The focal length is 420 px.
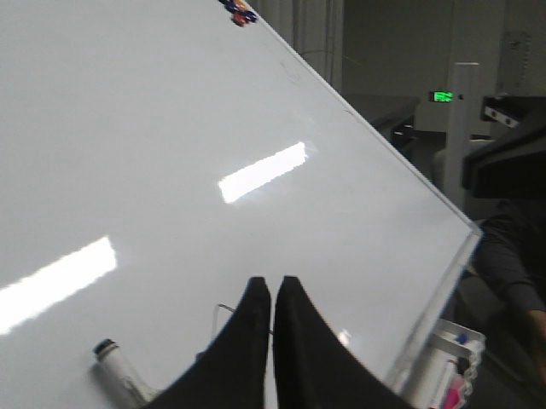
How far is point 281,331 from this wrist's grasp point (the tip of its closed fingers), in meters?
0.02

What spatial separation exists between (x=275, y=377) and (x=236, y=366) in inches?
1.44

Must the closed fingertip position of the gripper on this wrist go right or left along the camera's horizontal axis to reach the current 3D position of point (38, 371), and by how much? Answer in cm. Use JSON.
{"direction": "left", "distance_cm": 14.7}

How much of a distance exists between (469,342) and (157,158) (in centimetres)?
62.6

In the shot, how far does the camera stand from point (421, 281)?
553 millimetres

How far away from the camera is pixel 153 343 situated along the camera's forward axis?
31.7 cm

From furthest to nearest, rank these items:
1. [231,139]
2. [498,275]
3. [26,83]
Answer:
[498,275] → [231,139] → [26,83]

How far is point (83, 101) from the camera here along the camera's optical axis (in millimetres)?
441

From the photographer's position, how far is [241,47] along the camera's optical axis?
2.374 ft

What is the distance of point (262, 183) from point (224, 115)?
11.7 cm

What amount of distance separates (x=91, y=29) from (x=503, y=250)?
972 mm

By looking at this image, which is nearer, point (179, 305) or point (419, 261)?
point (179, 305)

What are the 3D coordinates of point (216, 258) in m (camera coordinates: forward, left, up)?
(0.400, 0.054, -0.068)

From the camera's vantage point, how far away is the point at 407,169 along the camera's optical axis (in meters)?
0.76

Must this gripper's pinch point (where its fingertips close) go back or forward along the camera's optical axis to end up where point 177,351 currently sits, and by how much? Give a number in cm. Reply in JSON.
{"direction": "forward", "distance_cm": 20.6}

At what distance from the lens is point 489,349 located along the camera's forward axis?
1.10 m

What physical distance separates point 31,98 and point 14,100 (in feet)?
0.05

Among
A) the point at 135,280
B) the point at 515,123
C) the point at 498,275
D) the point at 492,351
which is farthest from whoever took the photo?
the point at 492,351

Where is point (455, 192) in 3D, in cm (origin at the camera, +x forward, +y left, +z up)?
(75.8, -32.5, -1.0)

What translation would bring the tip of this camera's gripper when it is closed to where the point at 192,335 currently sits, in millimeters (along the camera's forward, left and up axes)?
(221, 64, -85)

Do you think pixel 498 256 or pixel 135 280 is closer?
pixel 135 280

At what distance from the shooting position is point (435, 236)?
0.65 metres

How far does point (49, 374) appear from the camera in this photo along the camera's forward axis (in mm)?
269

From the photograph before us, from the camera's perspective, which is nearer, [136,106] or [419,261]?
[136,106]

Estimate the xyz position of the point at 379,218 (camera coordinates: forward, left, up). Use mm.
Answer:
(600, -151, -44)

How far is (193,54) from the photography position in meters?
0.62
